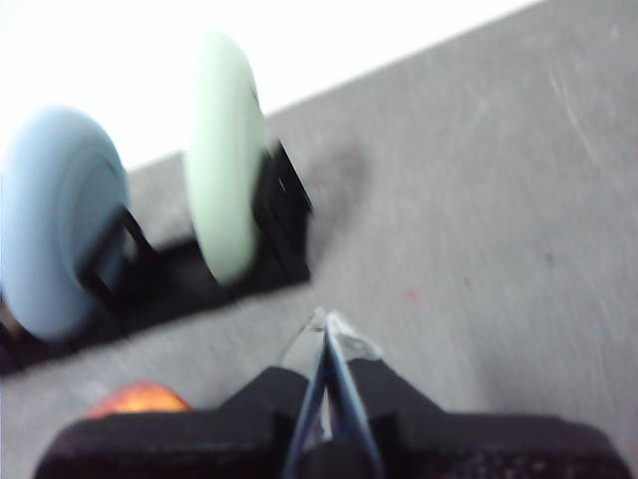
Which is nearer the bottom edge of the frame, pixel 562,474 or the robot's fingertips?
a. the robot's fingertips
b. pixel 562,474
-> b. pixel 562,474
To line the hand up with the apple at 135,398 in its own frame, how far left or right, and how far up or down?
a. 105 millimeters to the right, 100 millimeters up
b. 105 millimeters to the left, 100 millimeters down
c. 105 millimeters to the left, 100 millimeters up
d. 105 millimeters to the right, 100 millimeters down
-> b. 105 millimeters to the left, 100 millimeters down
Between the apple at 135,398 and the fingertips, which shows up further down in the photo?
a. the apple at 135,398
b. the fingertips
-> a. the apple at 135,398
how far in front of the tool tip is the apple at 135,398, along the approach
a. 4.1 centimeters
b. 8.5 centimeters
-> b. 8.5 centimeters
